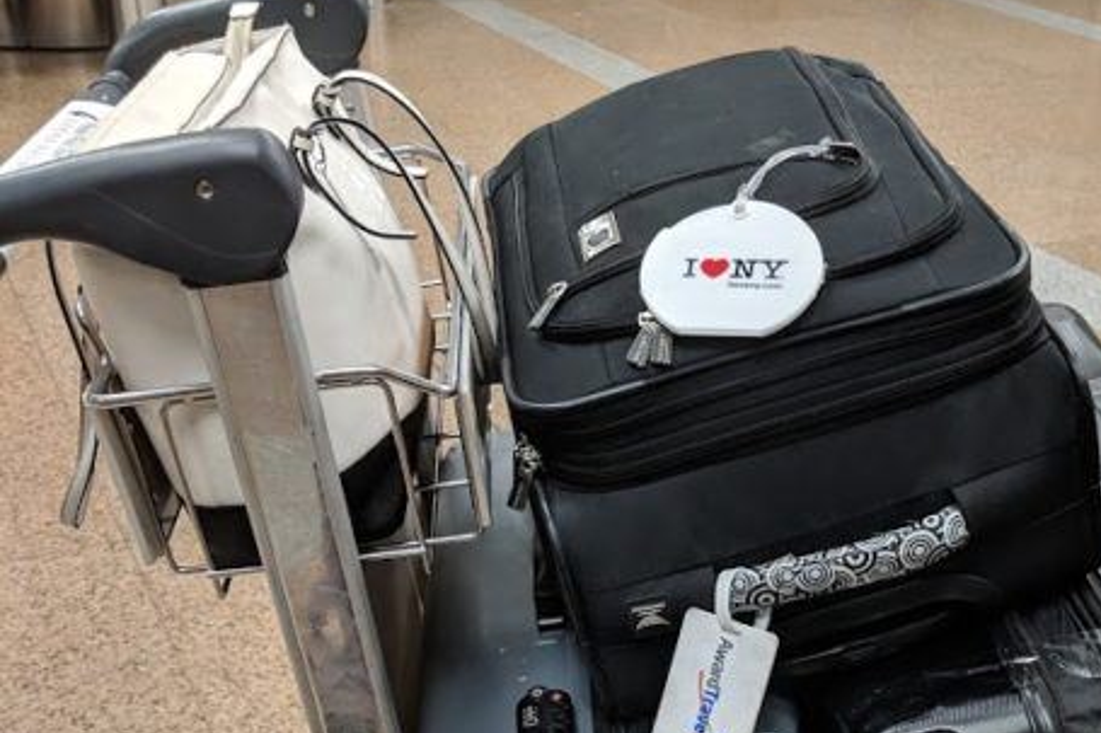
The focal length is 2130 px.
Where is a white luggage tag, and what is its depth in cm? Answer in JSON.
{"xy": [731, 267], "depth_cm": 125.9}
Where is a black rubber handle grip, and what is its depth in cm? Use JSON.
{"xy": [279, 6], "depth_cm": 150.8}
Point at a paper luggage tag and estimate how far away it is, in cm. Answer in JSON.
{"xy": [712, 697], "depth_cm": 127.5}
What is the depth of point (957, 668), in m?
1.303
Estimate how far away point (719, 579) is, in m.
1.254
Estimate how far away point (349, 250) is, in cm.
123.9
